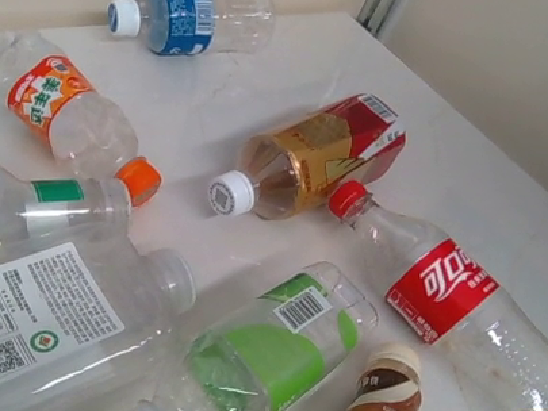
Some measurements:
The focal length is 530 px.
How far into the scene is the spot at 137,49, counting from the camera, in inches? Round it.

I'd say 20 in.

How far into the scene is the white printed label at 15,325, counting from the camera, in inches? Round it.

I'd say 9 in.

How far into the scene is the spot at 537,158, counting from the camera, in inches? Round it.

I'd say 27 in.

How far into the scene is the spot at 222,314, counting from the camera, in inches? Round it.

I'd say 13 in.

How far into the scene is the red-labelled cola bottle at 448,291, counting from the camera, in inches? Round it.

I'd say 14 in.

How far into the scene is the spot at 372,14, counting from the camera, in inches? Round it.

I'd say 30 in.

